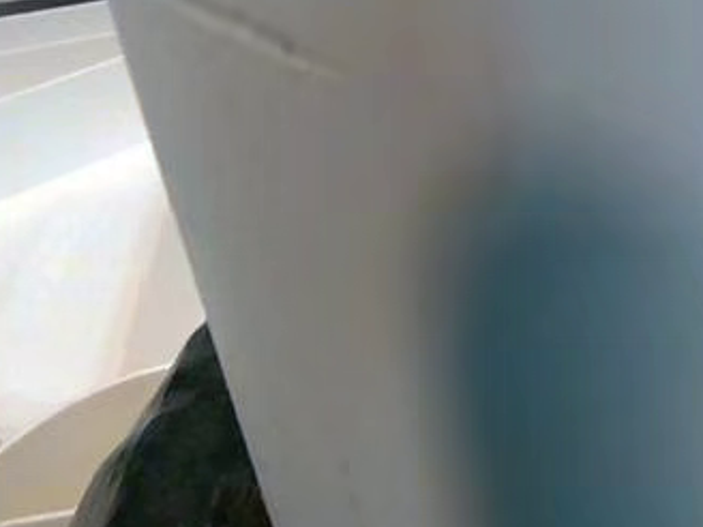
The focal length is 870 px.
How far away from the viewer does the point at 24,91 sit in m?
0.325

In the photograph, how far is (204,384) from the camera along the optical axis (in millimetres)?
67

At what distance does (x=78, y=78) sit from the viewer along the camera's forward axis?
1.090ft

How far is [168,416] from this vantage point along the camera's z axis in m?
0.065
